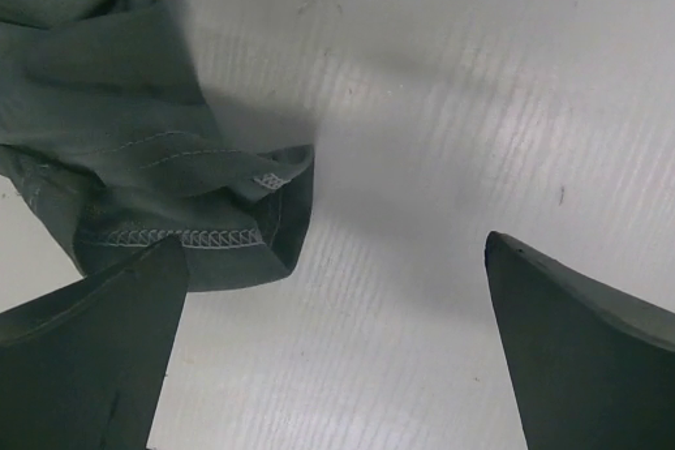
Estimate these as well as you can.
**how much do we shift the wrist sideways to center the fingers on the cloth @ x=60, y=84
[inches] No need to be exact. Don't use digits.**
Three inches left

